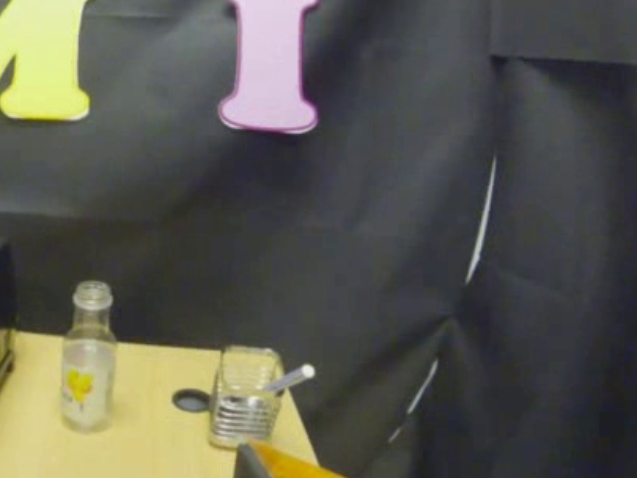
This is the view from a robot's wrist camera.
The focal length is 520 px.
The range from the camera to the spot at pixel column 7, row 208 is 26.6 inches.
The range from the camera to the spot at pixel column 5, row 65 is 24.9 inches.
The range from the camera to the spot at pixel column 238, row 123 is 29.9 inches.
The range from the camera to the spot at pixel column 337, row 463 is 39.6 inches.
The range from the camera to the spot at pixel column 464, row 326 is 36.8 inches.
